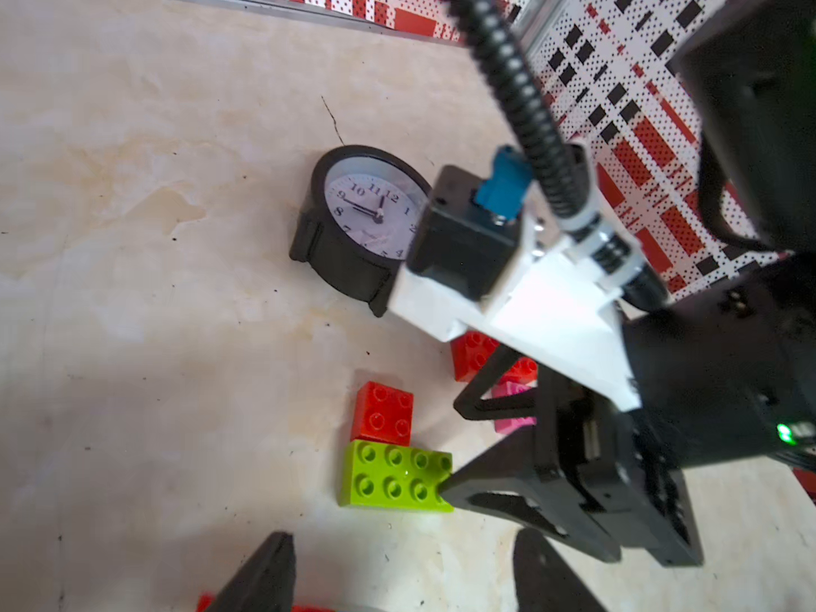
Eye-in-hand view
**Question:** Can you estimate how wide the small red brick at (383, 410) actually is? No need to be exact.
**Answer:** ~4 centimetres.

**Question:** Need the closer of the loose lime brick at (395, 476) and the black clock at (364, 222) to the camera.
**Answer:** The loose lime brick.

